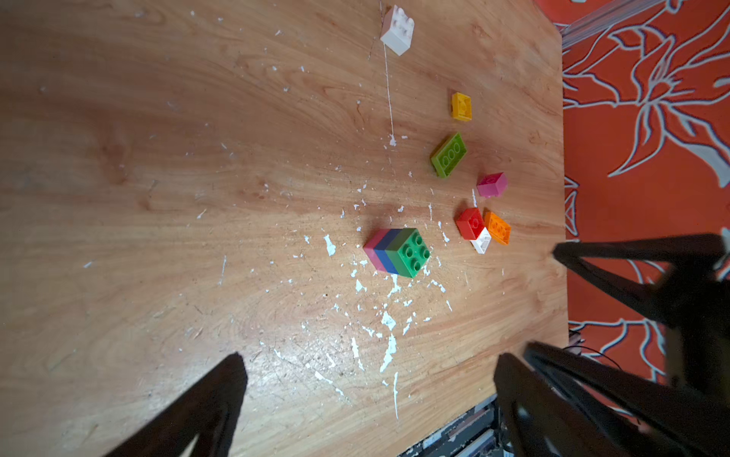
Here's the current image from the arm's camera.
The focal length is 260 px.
Q1. If the gripper pulled the small yellow lego brick located at (460,100) sideways toward itself, which way would the small yellow lego brick located at (460,100) slide, left or right, from the camera's view?
A1. Left.

Q2. Suppose a leash fixed at the camera lets a toy go as far as the small yellow lego brick located at (460,100) at most. Could the toy get to the green brick located at (409,243)?
A2. Yes.

Q3. Discarding the one that sits lower in the picture, which of the small yellow lego brick located at (460,100) or the green brick located at (409,243) is kept?
A3. The small yellow lego brick.

Q4. A robot must reject the incorrect claim about distance to the camera. Which does it reject: the green brick located at (409,243) is nearer or the small yellow lego brick located at (460,100) is nearer?
A4. The small yellow lego brick is nearer.

